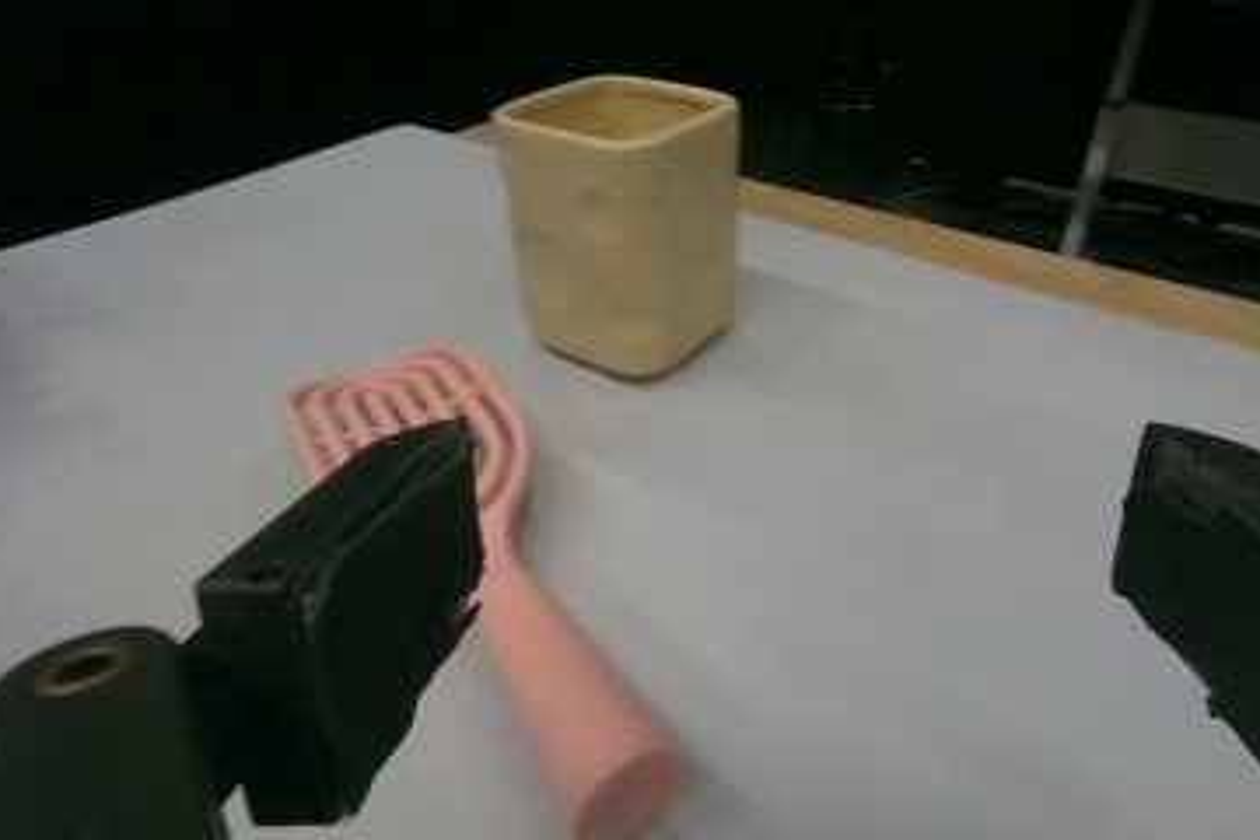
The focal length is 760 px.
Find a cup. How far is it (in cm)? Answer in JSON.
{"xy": [621, 145], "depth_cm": 27.8}
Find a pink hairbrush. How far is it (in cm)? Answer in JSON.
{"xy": [614, 764], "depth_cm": 17.0}
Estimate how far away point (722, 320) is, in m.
0.37
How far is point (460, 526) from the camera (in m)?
0.09
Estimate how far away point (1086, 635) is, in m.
0.24
